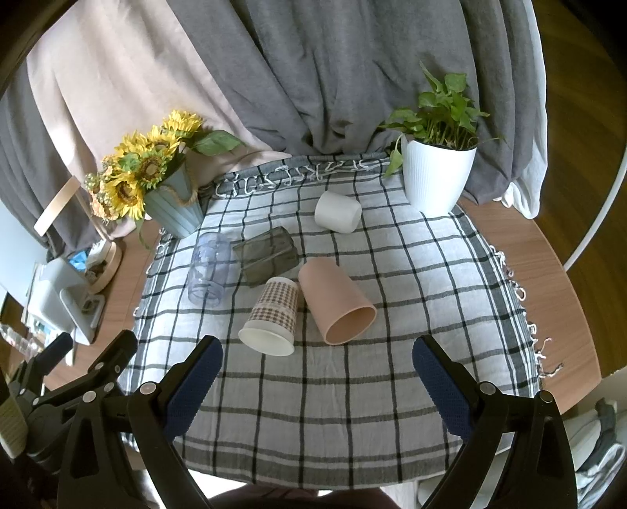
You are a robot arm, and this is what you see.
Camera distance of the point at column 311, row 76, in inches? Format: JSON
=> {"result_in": 14.3}
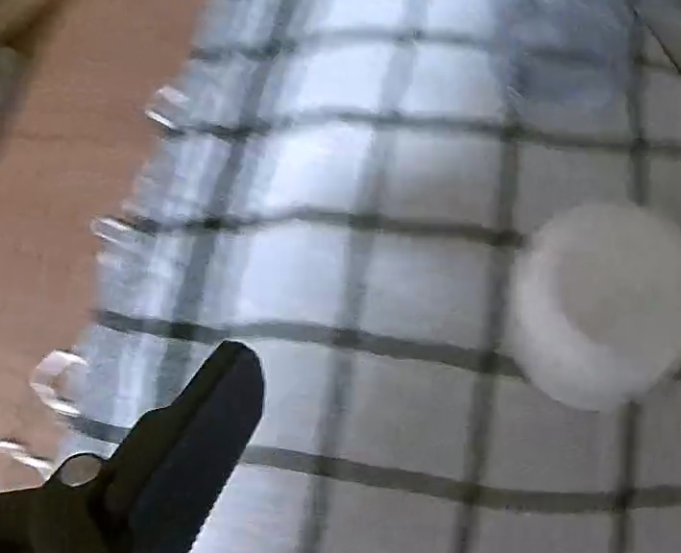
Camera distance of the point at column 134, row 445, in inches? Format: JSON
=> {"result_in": 3.5}
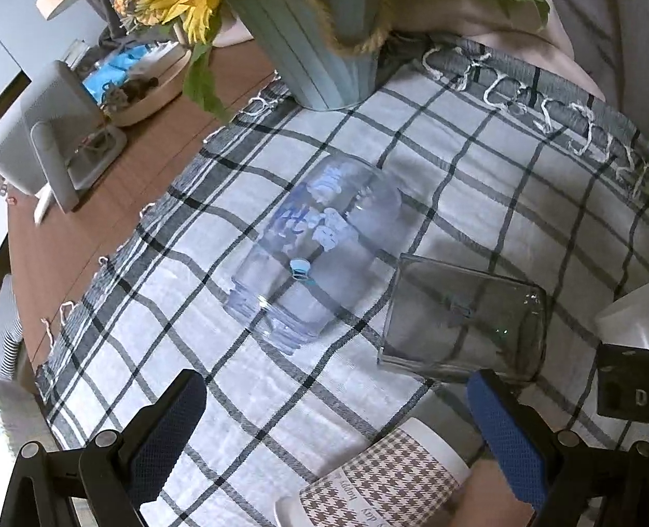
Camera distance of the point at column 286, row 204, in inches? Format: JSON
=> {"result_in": 7.4}
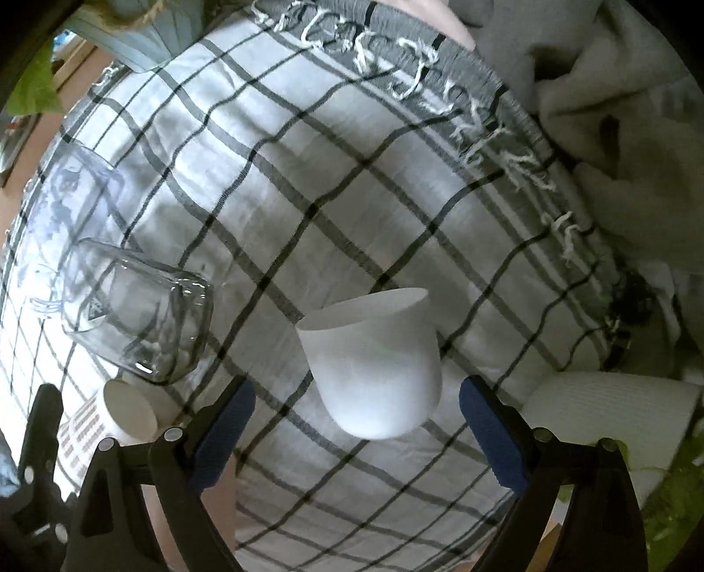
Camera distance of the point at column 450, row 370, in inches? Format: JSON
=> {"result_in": 7.0}
